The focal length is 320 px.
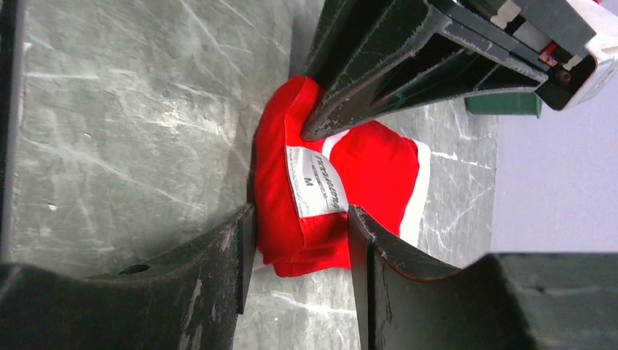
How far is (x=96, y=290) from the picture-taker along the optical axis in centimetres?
4.3

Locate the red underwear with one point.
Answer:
(342,182)

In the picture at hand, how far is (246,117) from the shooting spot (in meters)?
0.149

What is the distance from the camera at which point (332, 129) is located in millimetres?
153

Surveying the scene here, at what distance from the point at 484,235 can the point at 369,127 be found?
19.77 inches

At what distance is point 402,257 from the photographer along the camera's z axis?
84 mm

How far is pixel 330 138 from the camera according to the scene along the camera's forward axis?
16.8 centimetres

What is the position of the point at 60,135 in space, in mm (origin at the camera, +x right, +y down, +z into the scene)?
(-77, -12, 95)

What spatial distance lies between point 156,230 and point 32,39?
7.0cm

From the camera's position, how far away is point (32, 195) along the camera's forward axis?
9.1 centimetres

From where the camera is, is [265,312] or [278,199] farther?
[265,312]

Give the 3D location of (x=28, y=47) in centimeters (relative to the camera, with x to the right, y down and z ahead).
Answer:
(-8.1, -3.6, 8.9)

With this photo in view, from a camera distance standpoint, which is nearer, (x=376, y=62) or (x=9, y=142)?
(x=9, y=142)

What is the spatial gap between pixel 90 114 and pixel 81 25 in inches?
1.09

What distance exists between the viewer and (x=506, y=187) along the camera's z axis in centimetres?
62.1

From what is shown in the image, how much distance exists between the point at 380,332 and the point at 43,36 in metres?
0.124

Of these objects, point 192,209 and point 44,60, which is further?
point 192,209

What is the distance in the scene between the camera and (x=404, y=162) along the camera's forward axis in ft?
0.722
